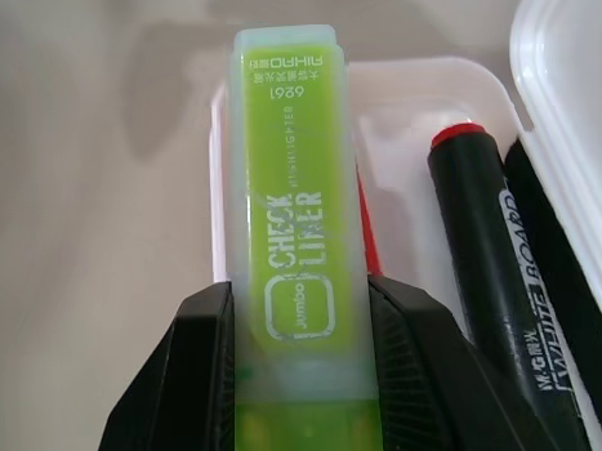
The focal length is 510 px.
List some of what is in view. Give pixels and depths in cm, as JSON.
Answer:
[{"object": "highlighter", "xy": [291, 188], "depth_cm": 9.9}]

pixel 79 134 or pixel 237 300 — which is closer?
pixel 237 300

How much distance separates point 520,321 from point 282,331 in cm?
6.3

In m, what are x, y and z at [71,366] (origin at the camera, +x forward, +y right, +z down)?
(0.121, -0.058, 0.035)

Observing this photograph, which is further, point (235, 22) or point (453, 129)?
point (235, 22)

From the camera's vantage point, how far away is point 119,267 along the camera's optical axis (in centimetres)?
13.5

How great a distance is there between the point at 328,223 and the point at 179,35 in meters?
0.117

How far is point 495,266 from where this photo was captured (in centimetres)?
12.8

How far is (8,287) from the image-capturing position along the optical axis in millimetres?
130

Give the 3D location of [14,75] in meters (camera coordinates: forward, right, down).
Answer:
(0.166, -0.097, -0.051)

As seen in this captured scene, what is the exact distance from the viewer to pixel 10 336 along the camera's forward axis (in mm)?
123

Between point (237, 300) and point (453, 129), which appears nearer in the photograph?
point (237, 300)

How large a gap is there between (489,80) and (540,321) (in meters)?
0.076

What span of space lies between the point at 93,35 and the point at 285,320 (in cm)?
14.1

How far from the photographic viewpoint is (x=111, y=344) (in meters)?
0.125

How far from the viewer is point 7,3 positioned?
0.603ft

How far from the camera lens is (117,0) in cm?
18.6

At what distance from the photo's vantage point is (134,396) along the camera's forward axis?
6.5 cm
